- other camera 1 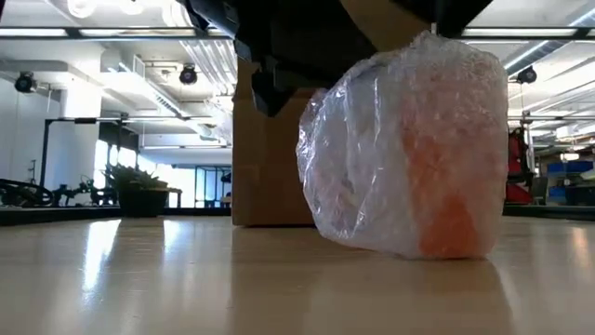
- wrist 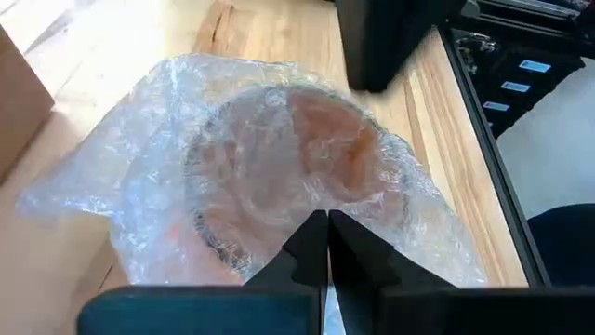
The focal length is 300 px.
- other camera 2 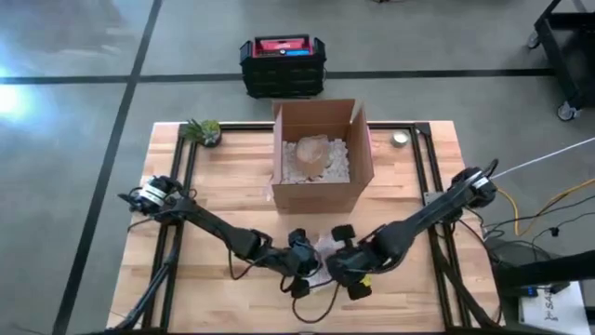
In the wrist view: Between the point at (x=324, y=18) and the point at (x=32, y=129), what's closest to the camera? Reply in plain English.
Between the point at (x=324, y=18) and the point at (x=32, y=129), the lens is nearest to the point at (x=32, y=129).

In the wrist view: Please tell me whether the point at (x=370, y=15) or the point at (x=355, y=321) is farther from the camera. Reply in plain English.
Ranking the point at (x=370, y=15) and the point at (x=355, y=321) by depth, the farther comes out as the point at (x=370, y=15).

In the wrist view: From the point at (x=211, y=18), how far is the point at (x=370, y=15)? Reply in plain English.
The 3D distance between the point at (x=211, y=18) and the point at (x=370, y=15) comes to 36.3 cm.

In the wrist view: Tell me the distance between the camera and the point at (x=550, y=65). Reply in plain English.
Seen from the camera, the point at (x=550, y=65) lies at a depth of 46.2 cm.

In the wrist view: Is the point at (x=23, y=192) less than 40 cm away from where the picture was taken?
Yes.

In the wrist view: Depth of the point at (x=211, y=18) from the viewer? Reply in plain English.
Judging by eye, the point at (x=211, y=18) is 39.3 cm from the camera.

